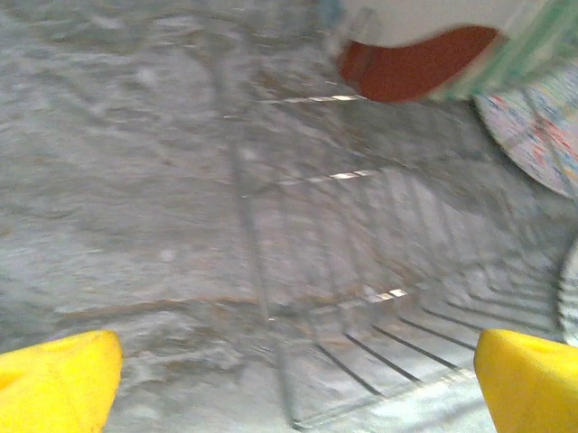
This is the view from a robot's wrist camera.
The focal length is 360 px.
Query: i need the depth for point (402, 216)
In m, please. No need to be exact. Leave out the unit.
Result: 0.35
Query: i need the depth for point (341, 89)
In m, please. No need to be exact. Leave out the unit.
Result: 0.38
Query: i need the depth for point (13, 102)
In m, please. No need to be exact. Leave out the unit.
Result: 0.29
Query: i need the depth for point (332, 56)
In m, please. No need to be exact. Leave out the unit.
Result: 0.39
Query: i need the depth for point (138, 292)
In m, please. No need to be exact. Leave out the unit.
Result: 0.28
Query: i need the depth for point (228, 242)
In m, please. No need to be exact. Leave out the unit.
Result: 0.31
